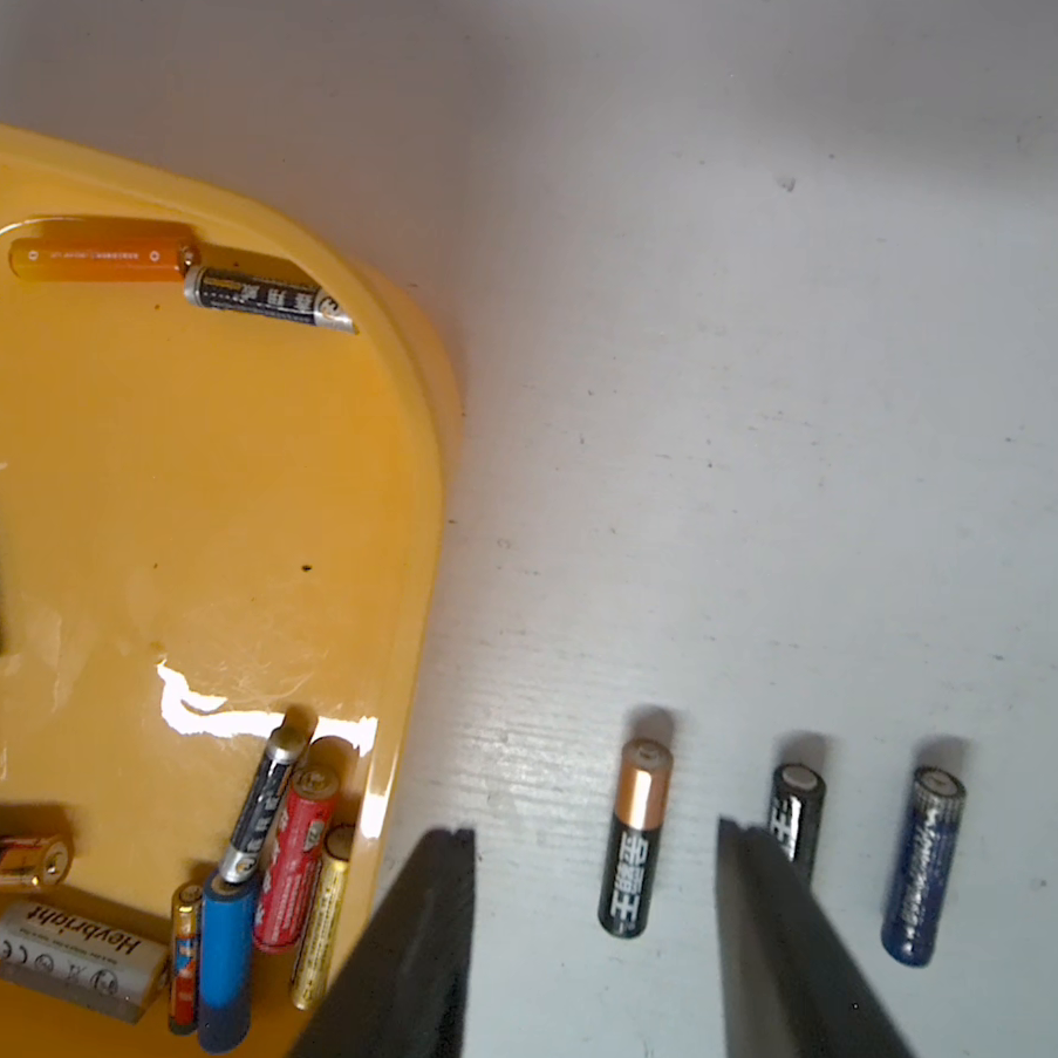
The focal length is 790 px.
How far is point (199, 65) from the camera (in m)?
0.19
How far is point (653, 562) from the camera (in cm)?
20.6
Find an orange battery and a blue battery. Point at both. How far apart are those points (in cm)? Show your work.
Orange battery: pixel (120, 257), depth ≈ 19.1 cm
Blue battery: pixel (940, 798), depth ≈ 19.9 cm
Offset in the image plane ≈ 23.9 cm
Depth offset = 19.9 − 19.1 = 0.8 cm
Straight-line distance = √(offset in the image plane² + depth offset²) = √(23.9² + 0.8²) = 23.9 cm
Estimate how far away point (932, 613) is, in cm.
20.3
